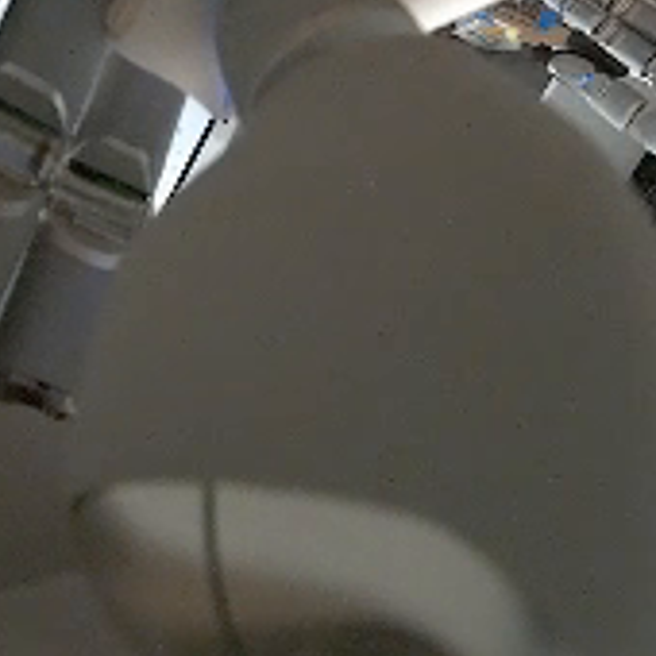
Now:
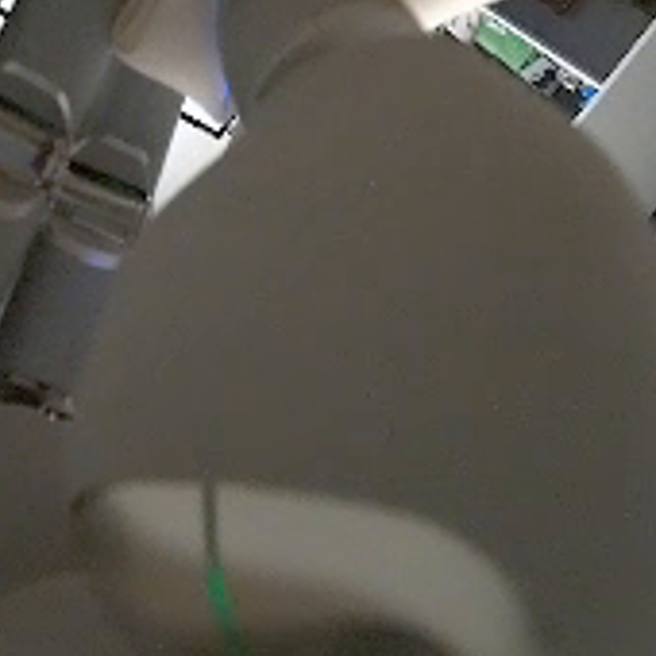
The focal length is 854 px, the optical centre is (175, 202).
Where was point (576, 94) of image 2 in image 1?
hidden
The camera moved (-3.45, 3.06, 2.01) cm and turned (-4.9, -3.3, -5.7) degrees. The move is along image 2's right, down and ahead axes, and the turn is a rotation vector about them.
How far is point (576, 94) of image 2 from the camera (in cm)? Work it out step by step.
Same point in image 1: hidden, so can't triangulate
Depth by eye ≈ 225.3 cm
